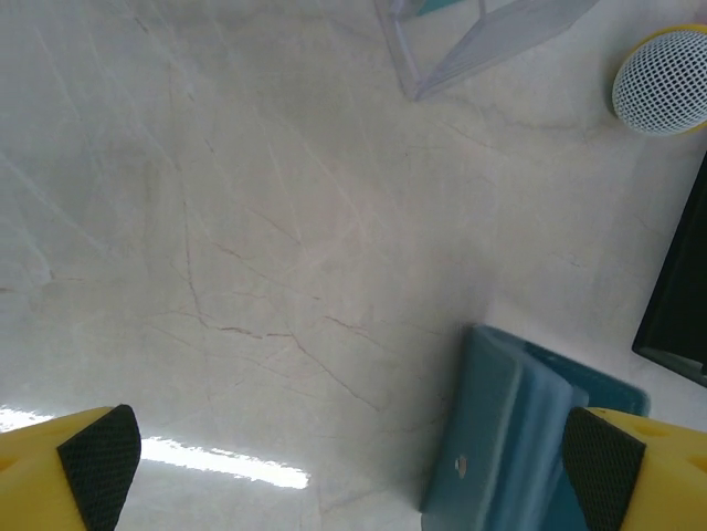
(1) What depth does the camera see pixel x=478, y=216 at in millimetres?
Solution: 206mm
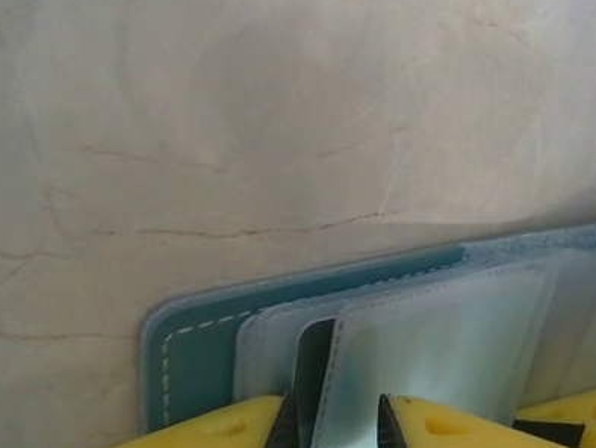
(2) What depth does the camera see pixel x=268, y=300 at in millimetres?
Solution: 89mm
